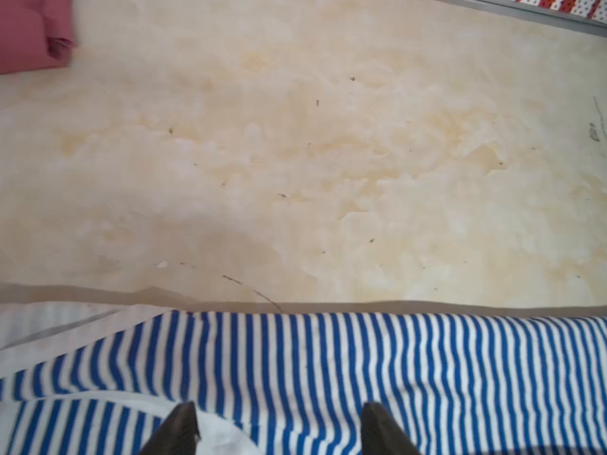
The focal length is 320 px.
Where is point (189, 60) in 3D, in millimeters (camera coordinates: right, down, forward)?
(-100, -135, 272)

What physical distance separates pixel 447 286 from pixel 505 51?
0.276 m

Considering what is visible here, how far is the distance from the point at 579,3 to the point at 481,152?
0.321 metres

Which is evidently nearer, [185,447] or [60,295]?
[185,447]

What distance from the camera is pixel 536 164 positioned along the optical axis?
0.321 m

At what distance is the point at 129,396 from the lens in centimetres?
17.4

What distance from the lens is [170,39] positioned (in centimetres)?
27.6

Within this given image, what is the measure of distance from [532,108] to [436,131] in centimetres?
12.2

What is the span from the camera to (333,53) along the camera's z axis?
12.41 inches

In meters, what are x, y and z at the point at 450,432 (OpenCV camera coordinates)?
(0.095, 0.127, 0.213)

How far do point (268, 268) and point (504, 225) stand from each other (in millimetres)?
207

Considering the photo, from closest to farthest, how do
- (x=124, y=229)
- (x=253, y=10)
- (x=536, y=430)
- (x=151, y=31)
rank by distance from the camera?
1. (x=124, y=229)
2. (x=536, y=430)
3. (x=151, y=31)
4. (x=253, y=10)

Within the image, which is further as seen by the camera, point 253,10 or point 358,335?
point 253,10

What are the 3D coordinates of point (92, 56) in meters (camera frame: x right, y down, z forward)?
(-0.175, -0.132, 0.251)

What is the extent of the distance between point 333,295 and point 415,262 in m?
0.072

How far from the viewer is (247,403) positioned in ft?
0.591

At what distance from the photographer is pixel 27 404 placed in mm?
160

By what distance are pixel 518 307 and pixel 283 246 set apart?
0.190m

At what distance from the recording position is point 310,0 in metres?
0.335

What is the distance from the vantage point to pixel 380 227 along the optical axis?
0.256m

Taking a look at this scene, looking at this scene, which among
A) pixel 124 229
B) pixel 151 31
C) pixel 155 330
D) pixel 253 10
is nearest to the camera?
pixel 155 330

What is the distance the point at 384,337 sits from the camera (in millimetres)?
215

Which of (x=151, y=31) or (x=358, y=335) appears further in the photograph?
(x=151, y=31)
